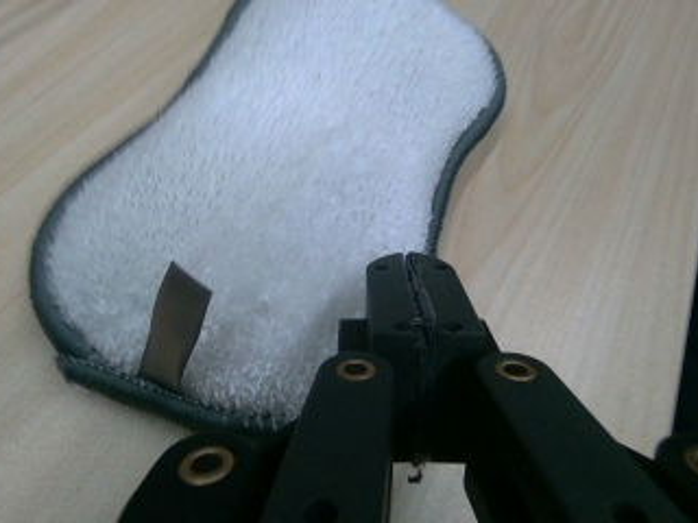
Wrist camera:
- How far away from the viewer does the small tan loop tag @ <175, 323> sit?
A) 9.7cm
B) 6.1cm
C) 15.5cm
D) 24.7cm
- A) 9.7cm
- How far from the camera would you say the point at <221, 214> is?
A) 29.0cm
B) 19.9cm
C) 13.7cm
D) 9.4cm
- C) 13.7cm
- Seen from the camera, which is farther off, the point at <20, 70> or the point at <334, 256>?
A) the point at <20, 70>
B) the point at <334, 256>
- A) the point at <20, 70>
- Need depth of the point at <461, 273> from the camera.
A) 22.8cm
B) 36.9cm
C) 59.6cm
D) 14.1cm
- D) 14.1cm
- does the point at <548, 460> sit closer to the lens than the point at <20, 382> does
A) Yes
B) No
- A) Yes
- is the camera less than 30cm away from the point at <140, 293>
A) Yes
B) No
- A) Yes
